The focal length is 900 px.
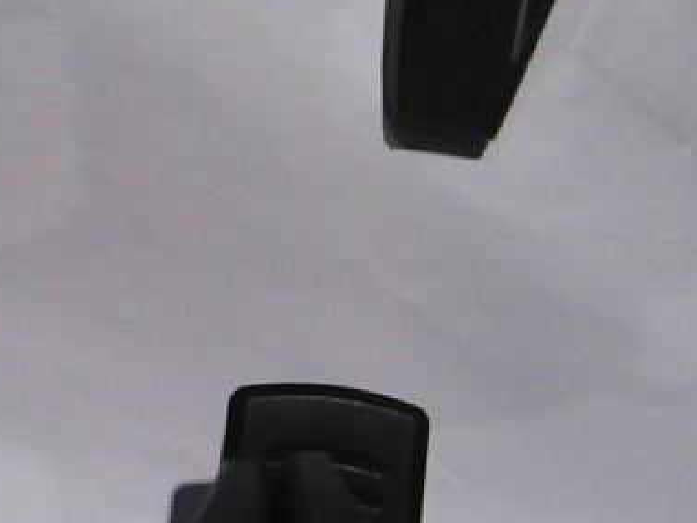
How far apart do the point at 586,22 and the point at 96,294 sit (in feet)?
0.61

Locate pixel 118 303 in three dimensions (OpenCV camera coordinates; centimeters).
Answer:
(-5.9, 1.1, 22.7)

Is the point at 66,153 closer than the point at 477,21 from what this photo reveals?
No

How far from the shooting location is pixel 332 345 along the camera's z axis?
0.767 feet

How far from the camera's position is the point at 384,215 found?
0.26 meters

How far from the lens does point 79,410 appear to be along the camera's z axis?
212 millimetres

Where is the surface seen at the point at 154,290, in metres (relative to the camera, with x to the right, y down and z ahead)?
(-0.050, 0.008, 0.231)

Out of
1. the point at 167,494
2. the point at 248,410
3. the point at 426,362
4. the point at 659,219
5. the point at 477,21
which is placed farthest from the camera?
the point at 659,219

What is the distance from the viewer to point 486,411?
0.766 ft

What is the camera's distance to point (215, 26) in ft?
0.92

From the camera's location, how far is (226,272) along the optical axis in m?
0.24

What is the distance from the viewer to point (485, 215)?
0.864 ft

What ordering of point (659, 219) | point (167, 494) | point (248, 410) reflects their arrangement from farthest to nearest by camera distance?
point (659, 219)
point (167, 494)
point (248, 410)

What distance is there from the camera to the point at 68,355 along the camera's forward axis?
0.715 ft

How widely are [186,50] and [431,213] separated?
89 millimetres

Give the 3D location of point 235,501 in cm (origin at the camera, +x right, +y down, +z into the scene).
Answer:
(-1.3, 2.7, 10.0)

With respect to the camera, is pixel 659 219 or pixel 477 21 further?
pixel 659 219

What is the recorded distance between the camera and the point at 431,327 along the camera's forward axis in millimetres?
242

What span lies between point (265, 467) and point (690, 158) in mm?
217

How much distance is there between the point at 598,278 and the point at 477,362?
4.6 cm

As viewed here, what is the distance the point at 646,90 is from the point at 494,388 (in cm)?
12.1

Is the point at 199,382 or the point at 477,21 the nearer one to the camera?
the point at 477,21

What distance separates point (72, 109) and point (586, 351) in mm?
157
